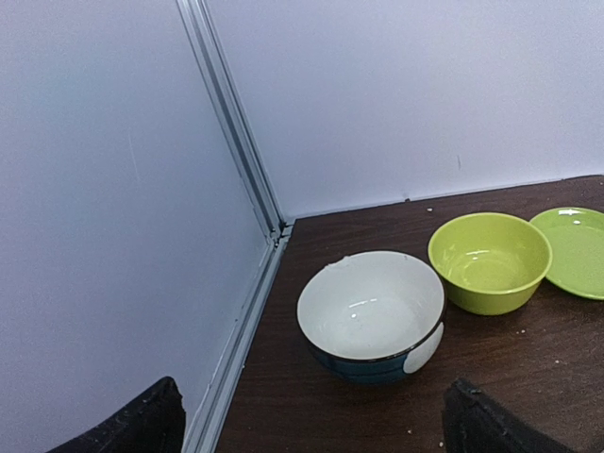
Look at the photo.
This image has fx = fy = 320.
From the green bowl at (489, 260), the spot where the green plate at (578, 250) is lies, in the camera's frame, 0.11m right, 0.01m up and 0.03m back.
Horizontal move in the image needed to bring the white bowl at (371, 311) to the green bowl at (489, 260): right.
